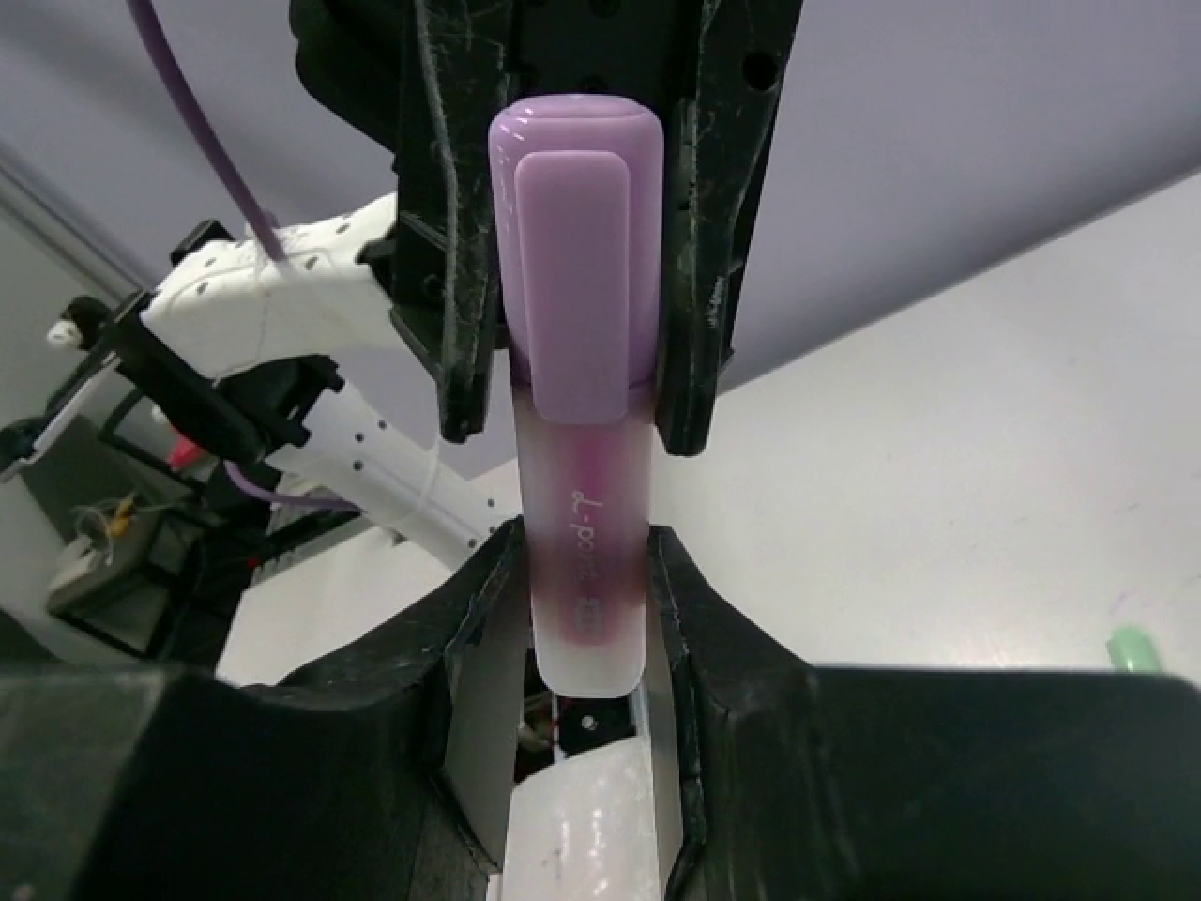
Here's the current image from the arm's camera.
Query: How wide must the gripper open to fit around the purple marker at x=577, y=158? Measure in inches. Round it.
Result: 1 inch
